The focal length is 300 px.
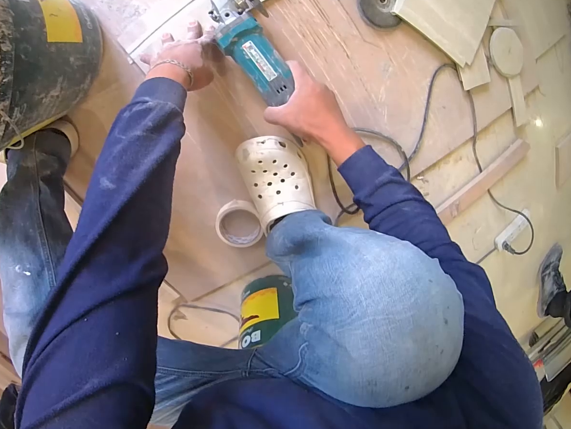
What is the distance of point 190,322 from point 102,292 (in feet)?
2.210

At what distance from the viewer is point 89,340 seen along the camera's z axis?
142 millimetres

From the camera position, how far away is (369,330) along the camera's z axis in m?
0.170

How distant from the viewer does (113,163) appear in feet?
0.689

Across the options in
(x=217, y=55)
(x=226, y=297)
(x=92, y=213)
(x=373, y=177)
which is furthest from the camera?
(x=226, y=297)

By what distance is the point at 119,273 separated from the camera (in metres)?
0.181

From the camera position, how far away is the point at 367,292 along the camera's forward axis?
0.188 meters

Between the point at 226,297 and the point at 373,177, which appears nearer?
the point at 373,177

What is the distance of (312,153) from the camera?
21.78 inches

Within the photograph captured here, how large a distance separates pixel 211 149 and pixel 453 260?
43.2cm

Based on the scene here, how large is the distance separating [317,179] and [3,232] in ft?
1.894

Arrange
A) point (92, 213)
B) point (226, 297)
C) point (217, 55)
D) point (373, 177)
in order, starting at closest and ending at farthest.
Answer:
point (92, 213) → point (373, 177) → point (217, 55) → point (226, 297)

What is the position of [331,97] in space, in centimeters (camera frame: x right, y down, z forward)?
(7.1, -16.4, 40.2)

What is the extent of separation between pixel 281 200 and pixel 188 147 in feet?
0.645

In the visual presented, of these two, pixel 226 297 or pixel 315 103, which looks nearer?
pixel 315 103

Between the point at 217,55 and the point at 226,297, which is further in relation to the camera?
the point at 226,297

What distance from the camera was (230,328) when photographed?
779 millimetres

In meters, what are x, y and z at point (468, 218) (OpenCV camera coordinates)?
(0.503, 0.012, 0.702)

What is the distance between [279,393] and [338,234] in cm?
15.9

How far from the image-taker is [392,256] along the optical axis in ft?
0.670

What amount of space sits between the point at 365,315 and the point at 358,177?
219mm

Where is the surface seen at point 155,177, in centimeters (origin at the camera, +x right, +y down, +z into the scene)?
(-10.5, -3.1, 22.5)

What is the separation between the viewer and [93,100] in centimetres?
44.6
